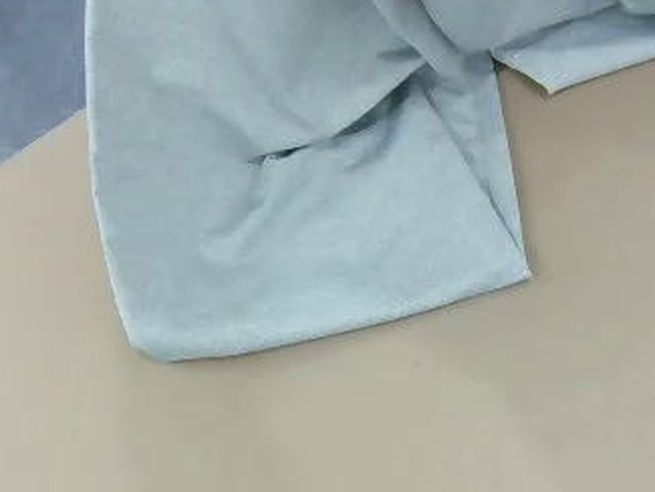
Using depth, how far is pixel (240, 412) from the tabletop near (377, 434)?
9.2 centimeters
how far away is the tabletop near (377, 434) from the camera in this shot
45.4 centimeters
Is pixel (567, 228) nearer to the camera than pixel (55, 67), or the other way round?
Pixel (567, 228)
